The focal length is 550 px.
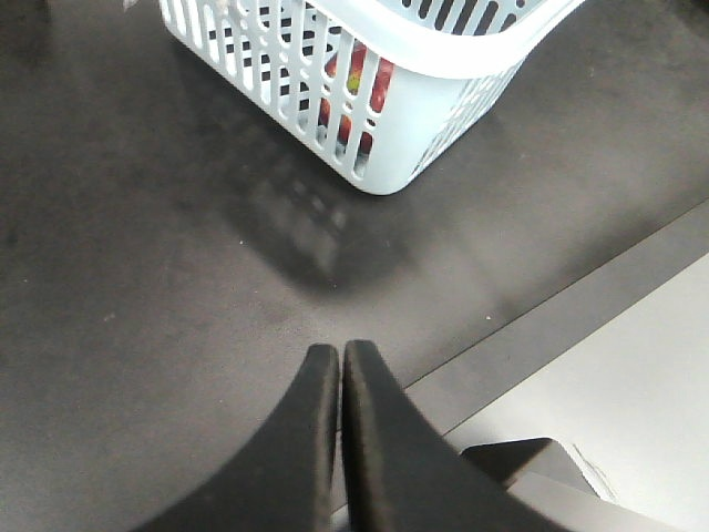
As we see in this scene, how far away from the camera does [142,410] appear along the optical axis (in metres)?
0.28

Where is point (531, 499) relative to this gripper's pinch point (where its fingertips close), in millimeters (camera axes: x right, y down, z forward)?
(75, 72, 100)

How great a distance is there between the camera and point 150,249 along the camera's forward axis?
1.056 feet

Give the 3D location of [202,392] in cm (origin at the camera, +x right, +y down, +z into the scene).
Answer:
(-7.4, 7.8, 28.5)

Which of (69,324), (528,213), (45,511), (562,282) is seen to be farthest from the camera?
(528,213)

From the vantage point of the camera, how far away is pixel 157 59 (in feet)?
1.30

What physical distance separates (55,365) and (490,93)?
30.6cm

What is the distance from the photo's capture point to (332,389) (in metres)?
0.09

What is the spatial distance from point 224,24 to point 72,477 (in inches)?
10.19

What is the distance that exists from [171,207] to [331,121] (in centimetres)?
11.4

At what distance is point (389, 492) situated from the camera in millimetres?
64

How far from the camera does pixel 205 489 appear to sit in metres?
0.07

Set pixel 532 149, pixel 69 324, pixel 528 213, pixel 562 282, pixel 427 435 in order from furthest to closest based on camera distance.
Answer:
pixel 532 149
pixel 528 213
pixel 562 282
pixel 69 324
pixel 427 435

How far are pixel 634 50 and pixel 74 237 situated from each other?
474 millimetres

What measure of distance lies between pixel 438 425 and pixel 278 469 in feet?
0.62

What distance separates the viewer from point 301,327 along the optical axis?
0.31 metres

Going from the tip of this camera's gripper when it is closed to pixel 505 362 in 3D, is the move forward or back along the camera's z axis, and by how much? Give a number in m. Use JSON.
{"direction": "forward", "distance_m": 0.139}

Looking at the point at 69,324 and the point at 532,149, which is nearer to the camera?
the point at 69,324

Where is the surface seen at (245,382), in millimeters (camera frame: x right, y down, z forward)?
(-53, 74, 291)

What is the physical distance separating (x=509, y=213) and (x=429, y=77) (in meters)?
0.15

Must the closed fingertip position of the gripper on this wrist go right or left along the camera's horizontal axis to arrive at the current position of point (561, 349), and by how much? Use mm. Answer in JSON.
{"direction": "right", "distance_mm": 106}

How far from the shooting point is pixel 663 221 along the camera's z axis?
387mm

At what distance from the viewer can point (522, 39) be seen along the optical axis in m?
0.24

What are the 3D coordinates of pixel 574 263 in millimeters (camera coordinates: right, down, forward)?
(151, 12, 358)

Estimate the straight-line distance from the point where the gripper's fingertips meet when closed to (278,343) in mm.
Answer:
189

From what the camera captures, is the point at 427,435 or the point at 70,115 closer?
the point at 427,435
